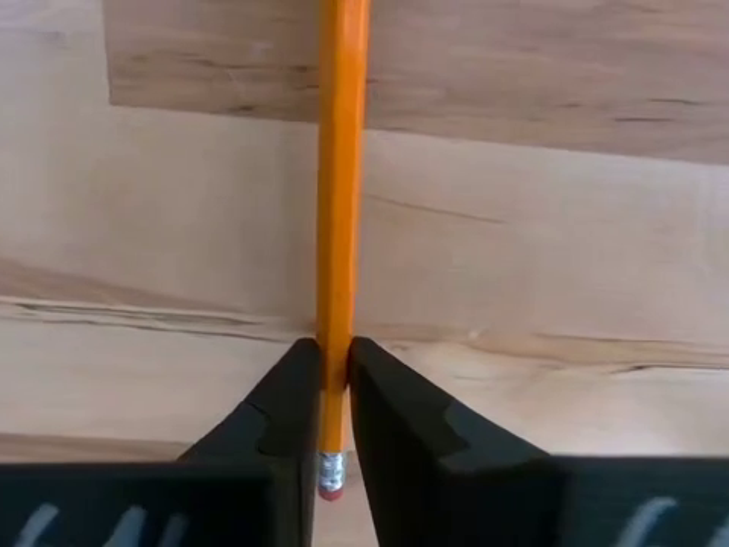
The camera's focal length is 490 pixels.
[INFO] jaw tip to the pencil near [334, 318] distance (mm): 13
